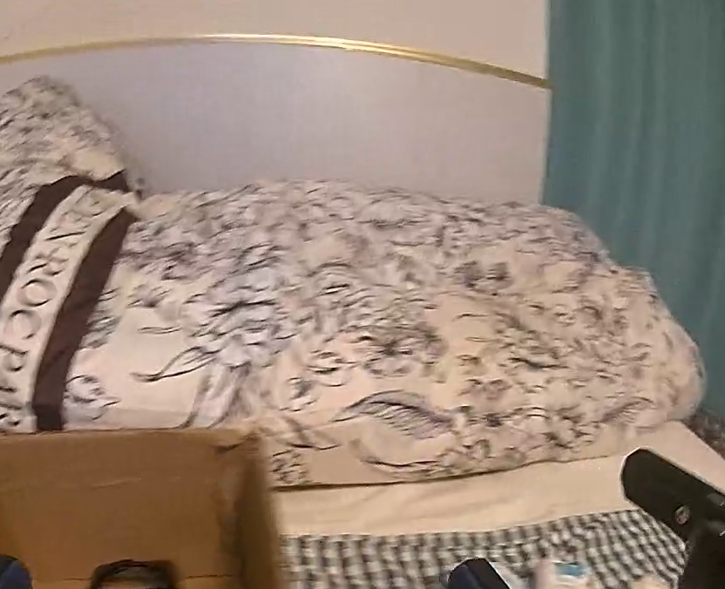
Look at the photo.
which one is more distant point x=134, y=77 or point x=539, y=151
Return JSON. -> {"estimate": "point x=539, y=151"}
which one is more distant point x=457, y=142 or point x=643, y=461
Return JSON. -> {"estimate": "point x=457, y=142"}
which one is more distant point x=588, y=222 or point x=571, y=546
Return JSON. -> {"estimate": "point x=588, y=222"}
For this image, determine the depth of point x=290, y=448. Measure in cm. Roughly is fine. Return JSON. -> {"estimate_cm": 50}
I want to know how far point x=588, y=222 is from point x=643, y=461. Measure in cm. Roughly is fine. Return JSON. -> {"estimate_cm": 139}
